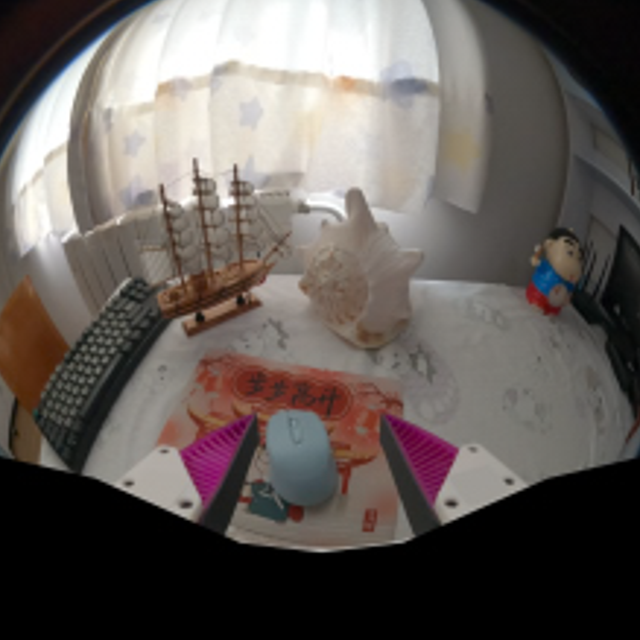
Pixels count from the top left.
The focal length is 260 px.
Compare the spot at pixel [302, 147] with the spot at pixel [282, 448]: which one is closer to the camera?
The spot at pixel [282, 448], it seems.

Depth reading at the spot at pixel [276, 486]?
Estimated at 185 mm.

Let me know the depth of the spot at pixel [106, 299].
The camera is 641 mm from the spot at pixel [106, 299].

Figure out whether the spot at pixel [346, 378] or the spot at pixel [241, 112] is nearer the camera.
That's the spot at pixel [346, 378].

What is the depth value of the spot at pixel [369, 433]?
About 253 mm.

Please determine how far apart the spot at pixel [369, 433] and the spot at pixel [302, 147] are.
Best guess: 597 mm.

